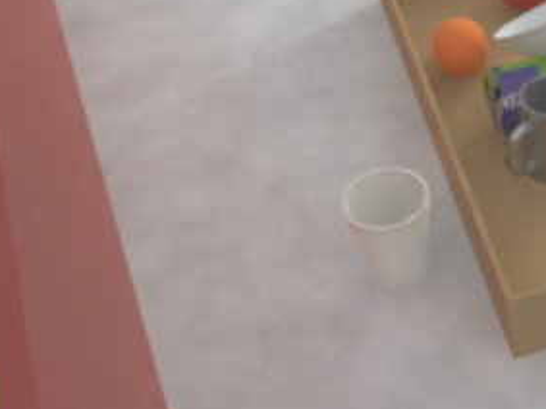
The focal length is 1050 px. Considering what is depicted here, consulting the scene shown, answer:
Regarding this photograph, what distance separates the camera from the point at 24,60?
837mm

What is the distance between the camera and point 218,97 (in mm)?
1237

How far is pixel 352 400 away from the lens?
88.6cm

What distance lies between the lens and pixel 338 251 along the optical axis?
101.5 centimetres

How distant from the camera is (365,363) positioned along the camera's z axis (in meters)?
0.910

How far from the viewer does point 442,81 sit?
1.167 metres
